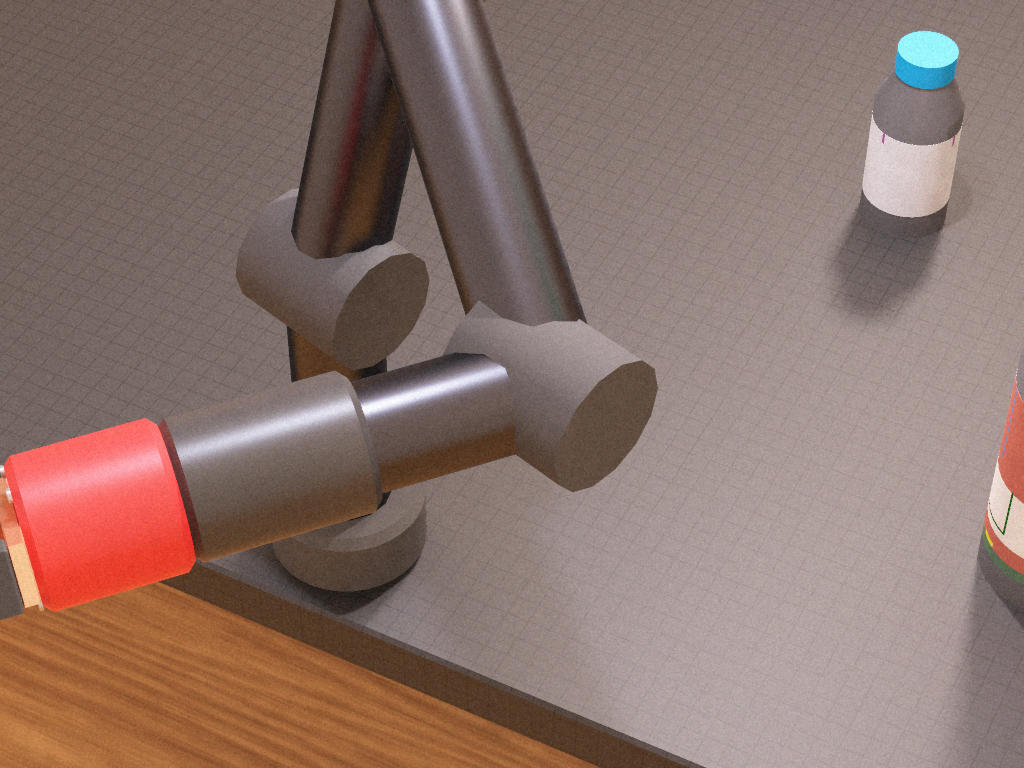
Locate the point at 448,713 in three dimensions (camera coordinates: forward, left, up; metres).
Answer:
(1.784, 0.048, -0.247)

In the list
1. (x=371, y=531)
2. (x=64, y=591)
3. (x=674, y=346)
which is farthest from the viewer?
(x=674, y=346)

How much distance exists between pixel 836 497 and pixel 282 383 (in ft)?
0.897

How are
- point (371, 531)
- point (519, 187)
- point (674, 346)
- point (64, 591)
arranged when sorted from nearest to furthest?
1. point (64, 591)
2. point (519, 187)
3. point (371, 531)
4. point (674, 346)

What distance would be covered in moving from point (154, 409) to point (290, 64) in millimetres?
276

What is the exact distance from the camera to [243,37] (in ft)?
4.459

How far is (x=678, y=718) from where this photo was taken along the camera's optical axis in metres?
1.020

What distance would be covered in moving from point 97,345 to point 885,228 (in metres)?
0.408

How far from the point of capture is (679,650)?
1.046 meters

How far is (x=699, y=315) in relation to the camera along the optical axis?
3.929 feet

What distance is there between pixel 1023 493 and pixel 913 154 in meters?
0.242

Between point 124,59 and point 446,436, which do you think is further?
point 124,59

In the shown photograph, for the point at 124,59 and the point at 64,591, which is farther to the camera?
the point at 124,59

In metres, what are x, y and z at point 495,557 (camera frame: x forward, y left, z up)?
(1.084, 0.007, -0.079)

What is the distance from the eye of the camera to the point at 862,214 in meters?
1.250

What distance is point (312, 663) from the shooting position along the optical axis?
5.960 feet

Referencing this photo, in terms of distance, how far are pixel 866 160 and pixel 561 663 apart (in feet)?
1.131

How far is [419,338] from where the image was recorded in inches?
46.65

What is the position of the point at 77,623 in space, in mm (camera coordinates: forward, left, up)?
(1843, 336, -185)

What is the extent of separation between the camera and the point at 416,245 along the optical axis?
1234 millimetres

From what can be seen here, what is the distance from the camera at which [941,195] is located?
1225 millimetres

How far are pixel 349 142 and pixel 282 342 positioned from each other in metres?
0.274
